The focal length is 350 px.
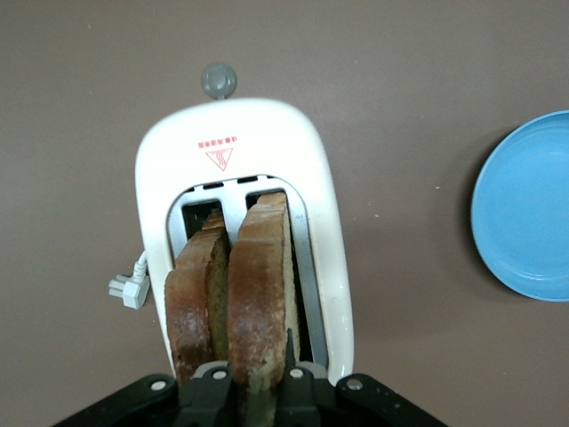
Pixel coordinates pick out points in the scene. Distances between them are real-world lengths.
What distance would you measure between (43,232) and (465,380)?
50.9 cm

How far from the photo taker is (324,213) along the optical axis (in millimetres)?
219

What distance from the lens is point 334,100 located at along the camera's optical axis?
0.363 m

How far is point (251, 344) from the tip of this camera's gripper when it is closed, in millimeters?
45

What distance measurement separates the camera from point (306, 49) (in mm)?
358

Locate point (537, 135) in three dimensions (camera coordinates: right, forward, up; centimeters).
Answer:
(26.1, 35.7, 8.5)

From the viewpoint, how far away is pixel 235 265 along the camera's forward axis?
13.9 cm

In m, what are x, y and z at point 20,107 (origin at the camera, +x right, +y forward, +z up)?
(-0.284, 0.364, 0.117)

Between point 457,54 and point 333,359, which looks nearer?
point 333,359

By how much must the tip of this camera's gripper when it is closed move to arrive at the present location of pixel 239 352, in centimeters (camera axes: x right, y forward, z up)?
(-0.7, -4.2, 1.4)

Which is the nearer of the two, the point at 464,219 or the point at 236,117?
the point at 236,117

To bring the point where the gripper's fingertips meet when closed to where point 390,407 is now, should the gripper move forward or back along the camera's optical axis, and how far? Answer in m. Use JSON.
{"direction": "back", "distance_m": 0.066}

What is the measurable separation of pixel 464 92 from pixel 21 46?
46.7 centimetres

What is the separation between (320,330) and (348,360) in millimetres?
29

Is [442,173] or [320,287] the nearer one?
[320,287]

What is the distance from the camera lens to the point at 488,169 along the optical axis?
14.10 inches

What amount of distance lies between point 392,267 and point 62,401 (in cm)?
41.5

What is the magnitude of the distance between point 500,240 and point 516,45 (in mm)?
205

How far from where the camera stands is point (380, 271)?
1.258ft

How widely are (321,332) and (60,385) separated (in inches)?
14.13

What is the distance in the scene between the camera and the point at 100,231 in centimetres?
37.9

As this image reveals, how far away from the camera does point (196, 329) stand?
0.151 meters

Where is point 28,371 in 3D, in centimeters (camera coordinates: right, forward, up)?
(-30.1, 39.8, -17.9)

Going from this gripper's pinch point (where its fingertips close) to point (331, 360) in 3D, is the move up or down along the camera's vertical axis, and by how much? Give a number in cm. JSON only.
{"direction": "down", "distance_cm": 3.1}

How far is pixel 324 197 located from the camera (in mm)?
219
